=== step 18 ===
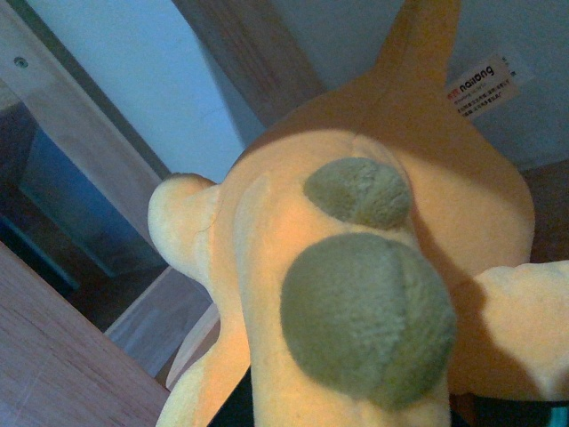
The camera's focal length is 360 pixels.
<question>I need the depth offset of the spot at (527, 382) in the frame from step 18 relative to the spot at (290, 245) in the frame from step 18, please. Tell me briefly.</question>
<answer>I'd say 3.3 cm.</answer>
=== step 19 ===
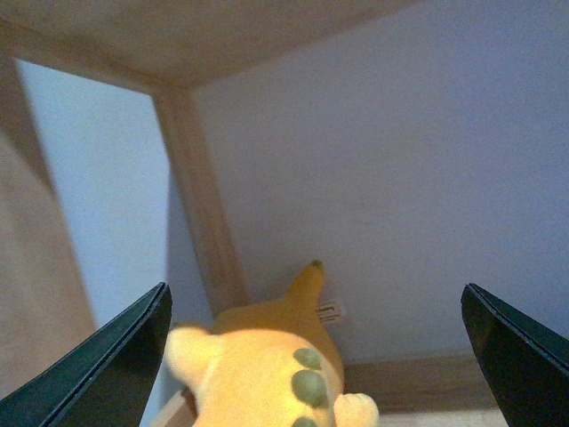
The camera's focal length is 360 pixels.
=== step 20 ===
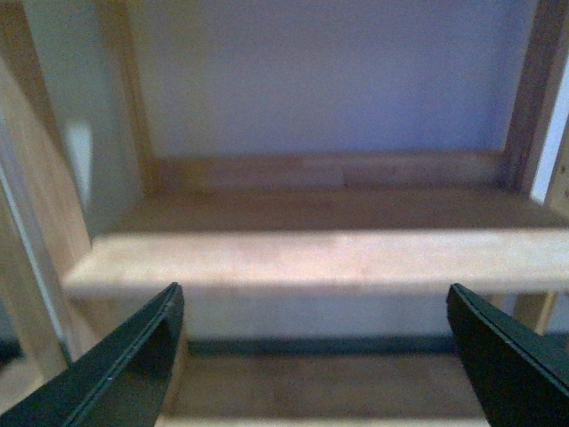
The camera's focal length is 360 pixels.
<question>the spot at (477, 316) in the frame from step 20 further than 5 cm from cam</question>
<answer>yes</answer>
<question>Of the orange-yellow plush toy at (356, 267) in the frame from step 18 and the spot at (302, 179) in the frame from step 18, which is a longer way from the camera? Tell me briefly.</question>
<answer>Farther: the spot at (302, 179) in the frame from step 18</answer>
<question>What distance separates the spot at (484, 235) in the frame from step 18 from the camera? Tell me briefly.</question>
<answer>The camera is 12.0 cm from the spot at (484, 235) in the frame from step 18.</answer>
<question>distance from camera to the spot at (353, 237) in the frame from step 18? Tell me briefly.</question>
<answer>6.1 cm from the camera.</answer>
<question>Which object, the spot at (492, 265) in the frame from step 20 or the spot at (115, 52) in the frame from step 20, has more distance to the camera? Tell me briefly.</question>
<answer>The spot at (115, 52) in the frame from step 20.</answer>
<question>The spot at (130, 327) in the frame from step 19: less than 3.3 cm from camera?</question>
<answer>no</answer>
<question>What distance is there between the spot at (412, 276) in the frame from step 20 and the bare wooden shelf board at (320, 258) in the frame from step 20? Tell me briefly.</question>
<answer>About 9.8 cm.</answer>
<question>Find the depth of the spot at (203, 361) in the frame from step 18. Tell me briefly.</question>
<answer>Depth: 11.2 cm.</answer>
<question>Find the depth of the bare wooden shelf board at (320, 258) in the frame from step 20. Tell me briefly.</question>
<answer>39.5 cm from the camera.</answer>
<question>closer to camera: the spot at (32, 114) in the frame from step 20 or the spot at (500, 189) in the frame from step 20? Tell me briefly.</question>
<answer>The spot at (32, 114) in the frame from step 20 is closer.</answer>
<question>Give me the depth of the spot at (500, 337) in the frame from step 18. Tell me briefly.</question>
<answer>10.3 cm.</answer>
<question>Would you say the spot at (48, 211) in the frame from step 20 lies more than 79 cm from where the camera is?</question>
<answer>no</answer>
